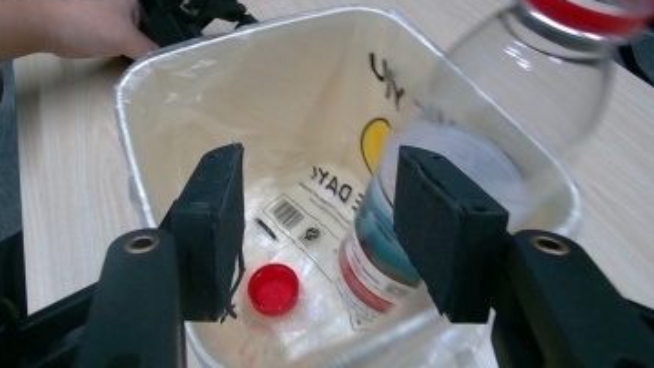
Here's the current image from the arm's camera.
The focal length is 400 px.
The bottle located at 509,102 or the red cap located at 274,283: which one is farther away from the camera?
red cap
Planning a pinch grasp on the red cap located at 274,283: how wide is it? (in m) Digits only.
0.031
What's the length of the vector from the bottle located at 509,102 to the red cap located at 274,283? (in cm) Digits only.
18.5
